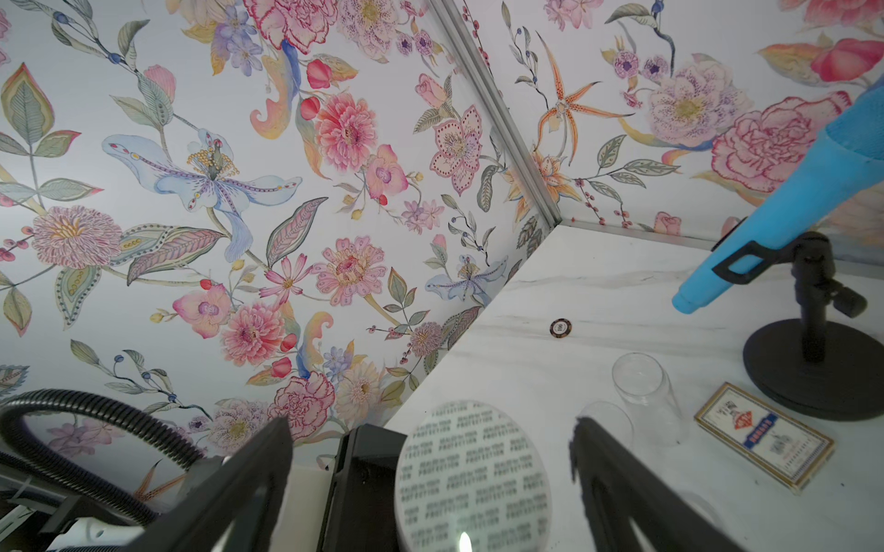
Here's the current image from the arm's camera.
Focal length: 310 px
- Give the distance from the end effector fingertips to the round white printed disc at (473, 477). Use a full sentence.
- The distance separating the round white printed disc at (473, 477) from the fingertips is 1.1in.
